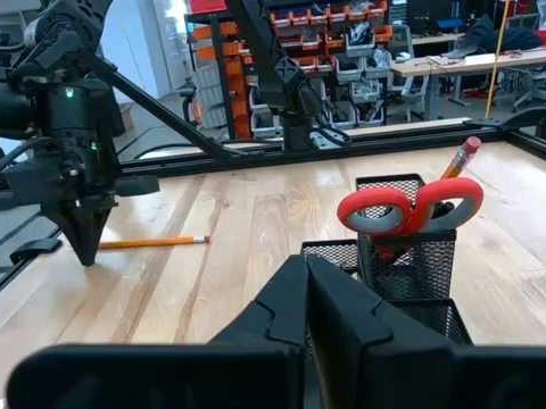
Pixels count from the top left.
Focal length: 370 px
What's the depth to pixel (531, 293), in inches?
12.2 inches
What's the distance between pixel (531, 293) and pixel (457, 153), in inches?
7.7 inches
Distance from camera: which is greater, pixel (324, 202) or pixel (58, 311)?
pixel (324, 202)
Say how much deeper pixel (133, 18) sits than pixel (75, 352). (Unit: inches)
176.3 inches
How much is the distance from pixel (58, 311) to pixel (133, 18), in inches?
198.5 inches
